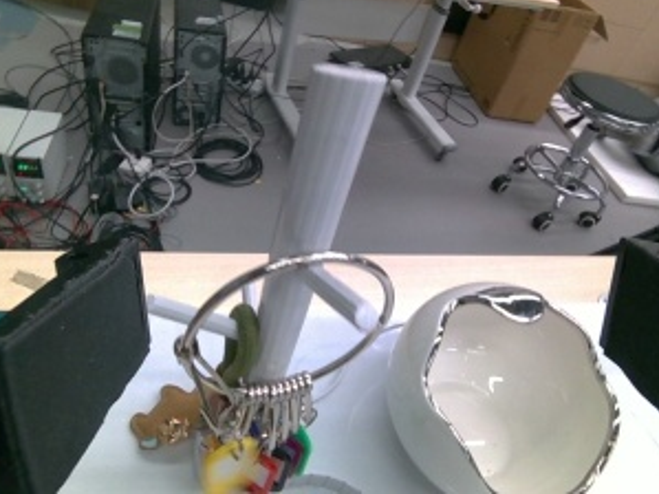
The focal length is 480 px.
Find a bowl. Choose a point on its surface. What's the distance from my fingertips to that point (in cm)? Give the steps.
Where the fingertips would meet: pixel (366, 260), depth ≈ 11.4 cm
Bowl: pixel (503, 404), depth ≈ 33.3 cm
Forward = object depth - fingertip depth = 33.3 - 11.4 = 21.9 cm
Right of the fingertips ≈ 11.4 cm
Down from the fingertips ≈ 11.5 cm
Total distance = √(forward² + right² + down²) = √(21.9² + 11.4² + 11.5²) = 27.2 cm
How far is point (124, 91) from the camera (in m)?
1.359
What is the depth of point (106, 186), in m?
1.306
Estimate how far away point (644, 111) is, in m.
1.484
